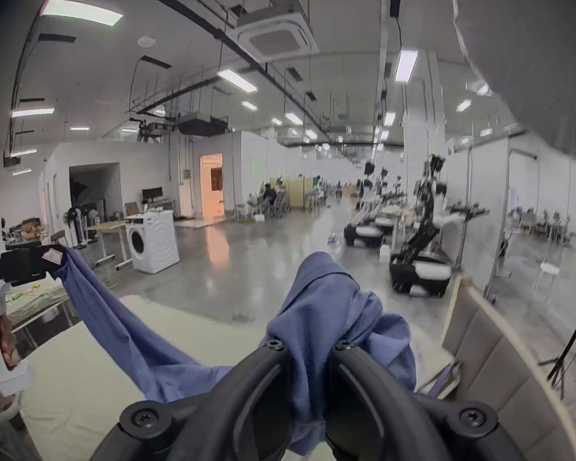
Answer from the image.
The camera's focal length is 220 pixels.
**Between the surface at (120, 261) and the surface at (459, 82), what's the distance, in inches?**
~367.4 inches

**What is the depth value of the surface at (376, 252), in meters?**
~3.484 meters

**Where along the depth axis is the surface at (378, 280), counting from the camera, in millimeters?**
~2466 millimeters

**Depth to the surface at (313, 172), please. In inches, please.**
~283.7 inches

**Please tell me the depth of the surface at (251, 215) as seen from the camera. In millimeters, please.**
~6934 millimeters

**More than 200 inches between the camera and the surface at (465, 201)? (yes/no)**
no

